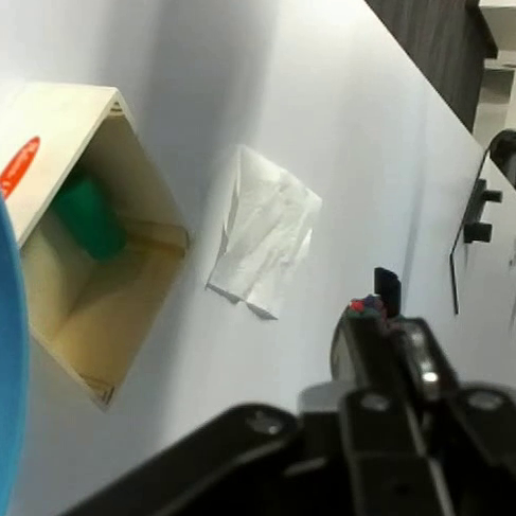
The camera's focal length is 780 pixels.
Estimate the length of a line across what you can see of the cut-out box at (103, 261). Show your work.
True span: about 16.7 cm
Endpoints: (58, 84), (130, 363)
Apparent span = sqrt((130 - 58)^2 + (363 - 84)^2) = 288 px
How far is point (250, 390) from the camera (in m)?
0.763
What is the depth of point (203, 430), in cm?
11.9
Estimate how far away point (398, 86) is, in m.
1.005
